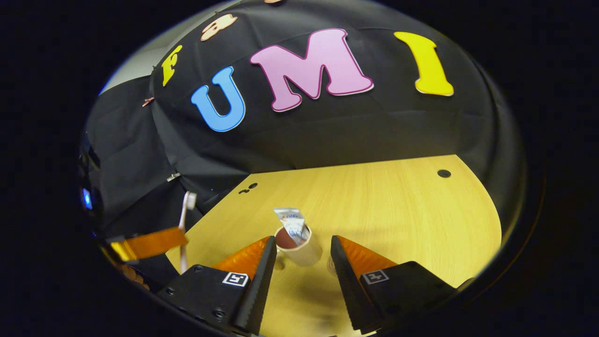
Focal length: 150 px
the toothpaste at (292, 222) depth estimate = 237 millimetres.
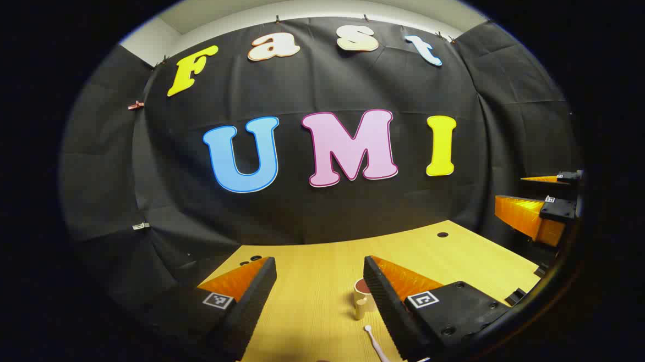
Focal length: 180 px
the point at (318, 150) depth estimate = 635 millimetres.
